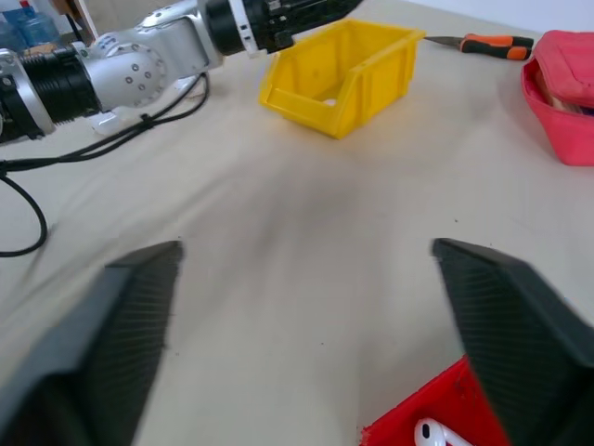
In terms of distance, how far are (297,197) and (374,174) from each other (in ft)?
0.271

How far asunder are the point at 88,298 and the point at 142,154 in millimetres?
399

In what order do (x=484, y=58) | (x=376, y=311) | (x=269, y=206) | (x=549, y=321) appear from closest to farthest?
(x=549, y=321)
(x=376, y=311)
(x=269, y=206)
(x=484, y=58)

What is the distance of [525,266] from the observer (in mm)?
74

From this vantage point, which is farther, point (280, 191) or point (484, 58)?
point (484, 58)

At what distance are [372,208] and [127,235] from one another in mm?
224

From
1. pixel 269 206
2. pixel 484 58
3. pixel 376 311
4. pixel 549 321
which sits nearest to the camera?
pixel 549 321

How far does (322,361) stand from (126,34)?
29.1cm

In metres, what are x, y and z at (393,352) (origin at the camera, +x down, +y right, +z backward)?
(0.083, 0.063, -0.231)

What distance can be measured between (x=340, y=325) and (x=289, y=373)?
0.151 ft

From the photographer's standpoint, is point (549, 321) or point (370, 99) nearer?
point (549, 321)

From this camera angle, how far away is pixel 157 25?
0.985 ft

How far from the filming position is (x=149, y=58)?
0.967ft

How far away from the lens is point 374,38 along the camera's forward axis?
1.523 feet

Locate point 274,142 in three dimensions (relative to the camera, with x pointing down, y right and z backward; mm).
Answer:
(-90, -22, -423)

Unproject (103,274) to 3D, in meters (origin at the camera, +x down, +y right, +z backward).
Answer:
(0.011, -0.037, -0.072)

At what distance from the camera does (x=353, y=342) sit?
23.8cm

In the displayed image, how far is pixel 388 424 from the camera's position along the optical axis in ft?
0.604

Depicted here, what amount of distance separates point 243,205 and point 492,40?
0.477 meters

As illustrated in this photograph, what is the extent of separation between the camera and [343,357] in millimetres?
232

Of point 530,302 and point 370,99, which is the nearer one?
point 530,302

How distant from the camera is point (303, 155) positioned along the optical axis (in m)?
0.400

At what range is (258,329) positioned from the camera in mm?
253
